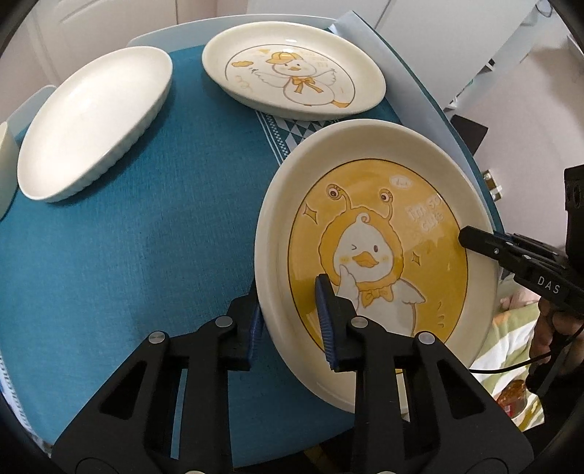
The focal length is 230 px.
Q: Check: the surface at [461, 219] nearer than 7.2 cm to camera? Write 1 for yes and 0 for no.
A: 0
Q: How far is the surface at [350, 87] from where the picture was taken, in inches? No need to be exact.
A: about 8 in
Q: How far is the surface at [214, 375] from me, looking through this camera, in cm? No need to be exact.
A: about 5 cm
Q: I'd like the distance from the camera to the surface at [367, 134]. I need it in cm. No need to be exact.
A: about 13 cm
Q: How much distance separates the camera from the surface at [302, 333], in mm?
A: about 103 mm
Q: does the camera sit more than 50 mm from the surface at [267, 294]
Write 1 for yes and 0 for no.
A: 1
